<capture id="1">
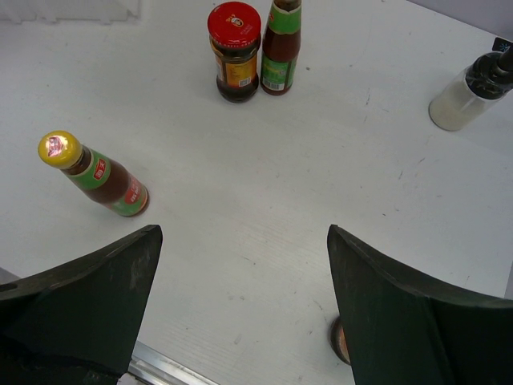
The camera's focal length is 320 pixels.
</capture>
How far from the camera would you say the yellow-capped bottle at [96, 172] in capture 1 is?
31.7cm

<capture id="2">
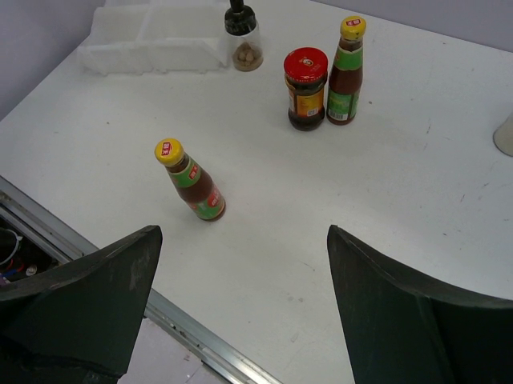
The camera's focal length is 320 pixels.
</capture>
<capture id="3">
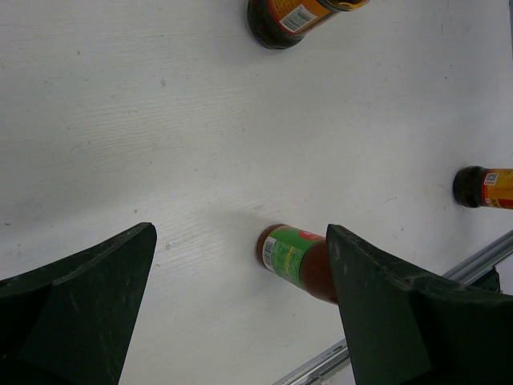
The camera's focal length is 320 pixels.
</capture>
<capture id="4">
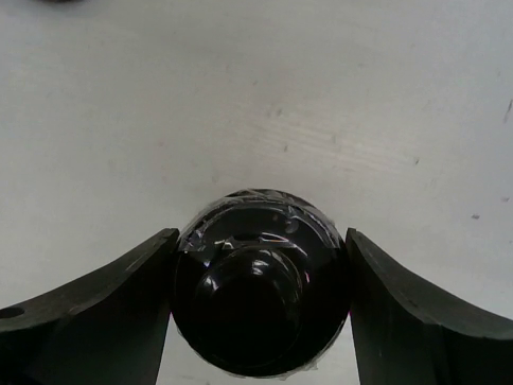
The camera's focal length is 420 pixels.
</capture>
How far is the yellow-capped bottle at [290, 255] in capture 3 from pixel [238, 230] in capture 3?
6.9cm

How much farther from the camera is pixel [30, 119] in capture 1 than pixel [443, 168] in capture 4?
23.2cm

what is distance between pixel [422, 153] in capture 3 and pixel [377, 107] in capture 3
11.2cm

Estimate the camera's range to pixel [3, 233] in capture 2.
53.5cm

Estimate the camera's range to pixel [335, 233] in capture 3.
13.6cm

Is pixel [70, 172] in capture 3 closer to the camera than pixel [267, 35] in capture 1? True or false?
true

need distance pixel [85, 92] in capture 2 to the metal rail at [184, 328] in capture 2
57.0cm

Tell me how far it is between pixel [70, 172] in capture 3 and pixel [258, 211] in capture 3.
18.1cm

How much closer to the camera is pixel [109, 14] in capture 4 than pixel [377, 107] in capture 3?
14.7cm

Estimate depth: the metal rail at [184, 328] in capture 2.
46.7cm

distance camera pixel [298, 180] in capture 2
53.6cm

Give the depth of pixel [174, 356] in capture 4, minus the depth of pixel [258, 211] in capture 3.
-7.2cm

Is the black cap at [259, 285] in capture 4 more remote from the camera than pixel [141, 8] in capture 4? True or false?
false

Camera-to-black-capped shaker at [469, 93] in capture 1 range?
42.4cm

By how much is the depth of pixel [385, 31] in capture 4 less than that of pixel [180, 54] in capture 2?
38.6cm

